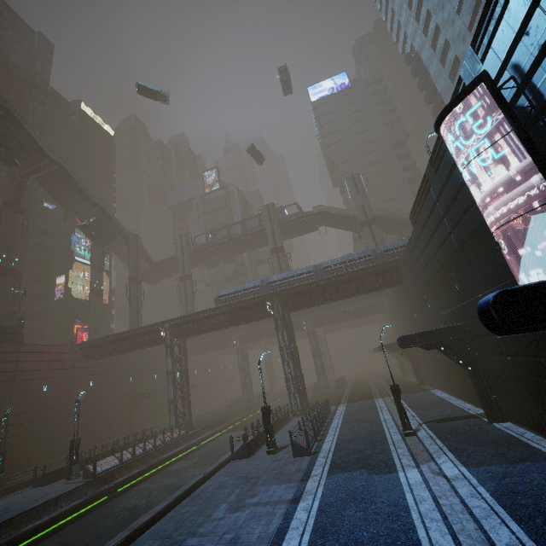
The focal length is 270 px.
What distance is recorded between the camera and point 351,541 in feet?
23.0

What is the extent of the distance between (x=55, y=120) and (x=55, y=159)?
31.3 metres

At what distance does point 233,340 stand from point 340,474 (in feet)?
134

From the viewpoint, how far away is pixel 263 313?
29312 mm

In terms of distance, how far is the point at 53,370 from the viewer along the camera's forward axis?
31188mm

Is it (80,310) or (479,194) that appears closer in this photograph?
(479,194)

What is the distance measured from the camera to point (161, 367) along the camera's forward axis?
48.0 m

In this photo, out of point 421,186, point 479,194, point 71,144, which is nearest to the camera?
point 479,194

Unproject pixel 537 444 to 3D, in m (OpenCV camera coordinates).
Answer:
(10.03, 6.50, 10.38)

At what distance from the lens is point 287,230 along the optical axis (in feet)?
153

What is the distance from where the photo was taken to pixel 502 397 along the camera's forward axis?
13.6m

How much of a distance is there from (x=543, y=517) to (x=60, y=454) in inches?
1582

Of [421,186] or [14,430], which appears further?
[14,430]

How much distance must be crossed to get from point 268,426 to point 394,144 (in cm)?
6121

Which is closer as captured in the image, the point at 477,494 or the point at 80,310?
the point at 477,494

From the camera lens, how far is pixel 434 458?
11.0m

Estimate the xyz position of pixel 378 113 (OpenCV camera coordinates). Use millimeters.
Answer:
(23446, -35596, 60750)

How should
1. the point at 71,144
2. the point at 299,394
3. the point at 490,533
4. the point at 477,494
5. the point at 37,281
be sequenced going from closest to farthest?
the point at 490,533
the point at 477,494
the point at 299,394
the point at 37,281
the point at 71,144

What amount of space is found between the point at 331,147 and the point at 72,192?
51.2m

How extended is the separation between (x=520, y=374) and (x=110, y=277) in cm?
6222

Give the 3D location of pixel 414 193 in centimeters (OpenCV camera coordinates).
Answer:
(2791, -1577, 5397)

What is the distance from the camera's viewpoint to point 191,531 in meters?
8.99

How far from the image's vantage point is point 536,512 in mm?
6715
